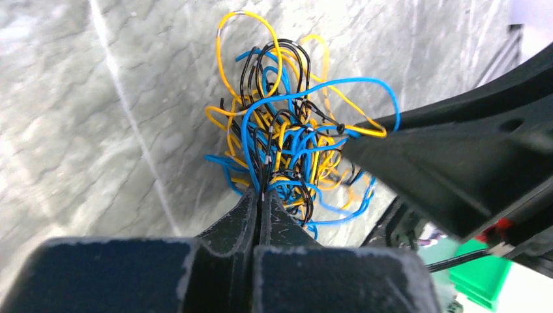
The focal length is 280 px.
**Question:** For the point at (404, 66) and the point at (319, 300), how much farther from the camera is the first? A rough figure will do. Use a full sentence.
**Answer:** Compared with the point at (319, 300), the point at (404, 66) is farther from the lens by 209 mm.

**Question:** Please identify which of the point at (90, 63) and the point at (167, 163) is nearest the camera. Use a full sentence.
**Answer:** Of the two, the point at (90, 63) and the point at (167, 163), the one nearest the camera is the point at (90, 63).

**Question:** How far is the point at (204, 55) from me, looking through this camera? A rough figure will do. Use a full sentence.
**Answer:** The camera sees the point at (204, 55) at a depth of 128 mm.

